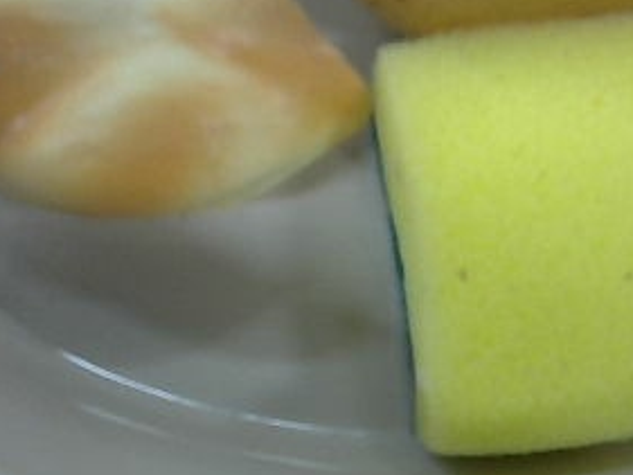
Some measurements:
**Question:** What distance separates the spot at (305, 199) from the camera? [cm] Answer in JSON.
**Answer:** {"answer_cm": 17.7}

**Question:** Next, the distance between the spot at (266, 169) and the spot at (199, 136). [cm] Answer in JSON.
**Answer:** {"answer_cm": 1.2}

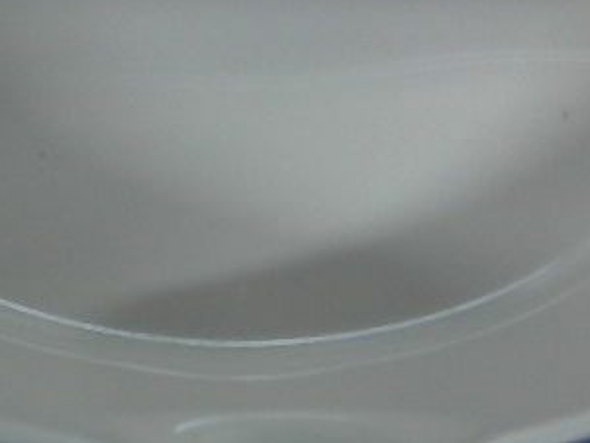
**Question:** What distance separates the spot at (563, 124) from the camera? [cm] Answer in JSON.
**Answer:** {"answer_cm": 18.3}

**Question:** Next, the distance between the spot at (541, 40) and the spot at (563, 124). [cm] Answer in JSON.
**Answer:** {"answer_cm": 1.7}

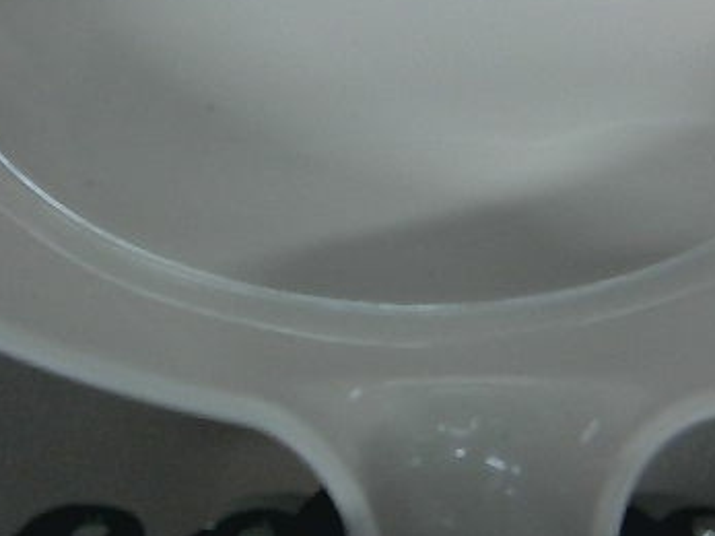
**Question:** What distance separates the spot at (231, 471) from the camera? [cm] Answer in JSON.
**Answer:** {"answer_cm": 19.2}

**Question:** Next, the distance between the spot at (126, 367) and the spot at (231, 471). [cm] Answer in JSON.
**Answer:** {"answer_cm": 6.5}

